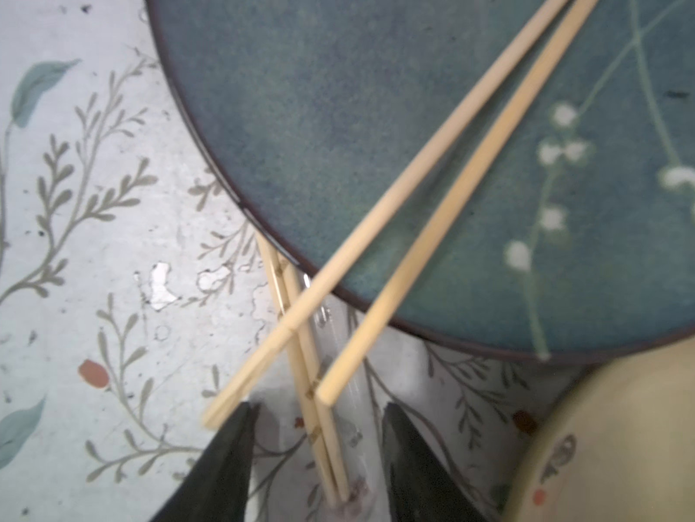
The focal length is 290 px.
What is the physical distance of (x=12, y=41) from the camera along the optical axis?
3.31 inches

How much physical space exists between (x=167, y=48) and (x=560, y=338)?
124 mm

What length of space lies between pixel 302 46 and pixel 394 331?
0.296 ft

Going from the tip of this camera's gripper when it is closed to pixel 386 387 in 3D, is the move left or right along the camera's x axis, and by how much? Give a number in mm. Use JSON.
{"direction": "right", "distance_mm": 22}

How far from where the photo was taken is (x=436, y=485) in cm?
6.7

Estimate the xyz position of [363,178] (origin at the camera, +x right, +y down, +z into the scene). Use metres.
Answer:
(0.004, -0.023, 0.087)

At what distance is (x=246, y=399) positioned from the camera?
3.81 inches

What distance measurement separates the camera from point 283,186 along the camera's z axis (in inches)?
3.04

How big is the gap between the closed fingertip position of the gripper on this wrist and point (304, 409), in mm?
7

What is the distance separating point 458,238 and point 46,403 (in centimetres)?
14.2

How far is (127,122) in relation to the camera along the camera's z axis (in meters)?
0.090

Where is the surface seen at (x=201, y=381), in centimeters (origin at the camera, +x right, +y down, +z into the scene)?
(-5.0, 3.8, 9.4)

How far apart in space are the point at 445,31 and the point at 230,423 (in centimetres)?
13.1

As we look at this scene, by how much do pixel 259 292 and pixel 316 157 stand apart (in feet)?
0.149

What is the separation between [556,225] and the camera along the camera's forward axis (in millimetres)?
97

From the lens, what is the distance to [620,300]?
8.9 cm

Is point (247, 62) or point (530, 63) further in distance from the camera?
point (530, 63)

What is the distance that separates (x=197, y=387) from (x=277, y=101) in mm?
89

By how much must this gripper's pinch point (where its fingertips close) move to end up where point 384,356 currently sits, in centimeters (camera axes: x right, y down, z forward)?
(2.2, -1.8, 0.8)

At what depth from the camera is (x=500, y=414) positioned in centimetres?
10.9

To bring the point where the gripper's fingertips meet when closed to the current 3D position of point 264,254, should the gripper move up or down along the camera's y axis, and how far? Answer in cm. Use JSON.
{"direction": "up", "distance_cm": 5.1}

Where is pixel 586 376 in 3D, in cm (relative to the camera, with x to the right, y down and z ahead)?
(8.1, 3.7, 11.0)

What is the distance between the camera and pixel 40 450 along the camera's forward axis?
8.7 cm
